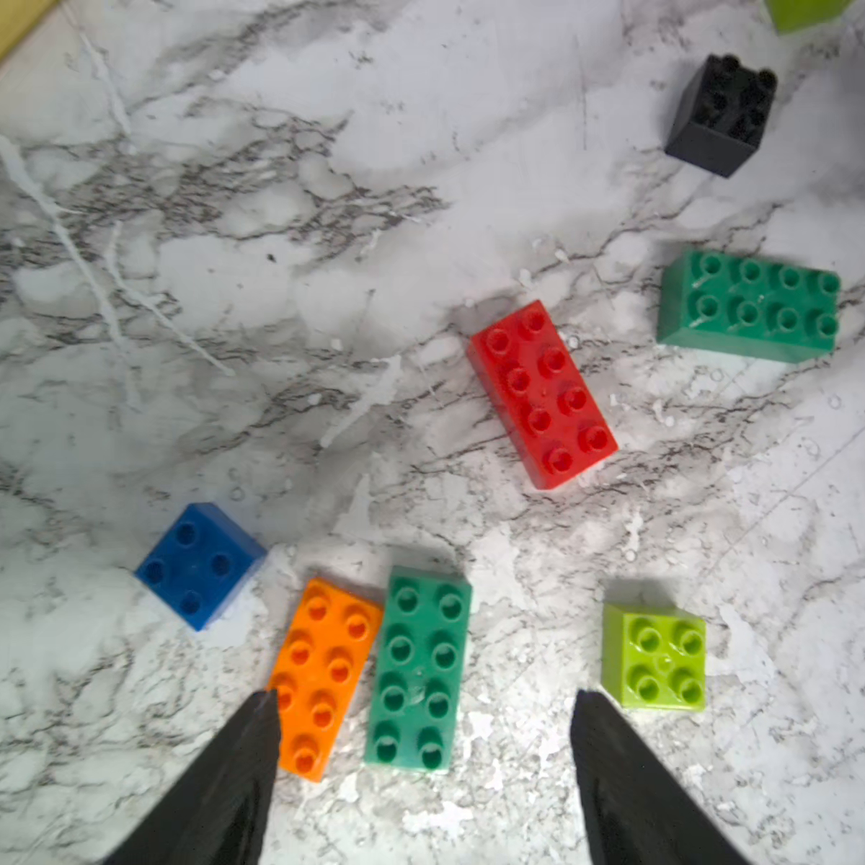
> If someone who confuses left with right were asked to point at the object on the right here, which would they point at, the orange brick at 327,646 or the lime brick at 654,641?
the orange brick
> If a scanner swept across the photo starting from its left edge, which would it reach first, the orange brick at 327,646 or the lime brick at 654,641?
the orange brick
> Placing a thin print of this photo face up on a lightbox and looking down, which side would the blue brick at 207,556 appear on: right or left?
left
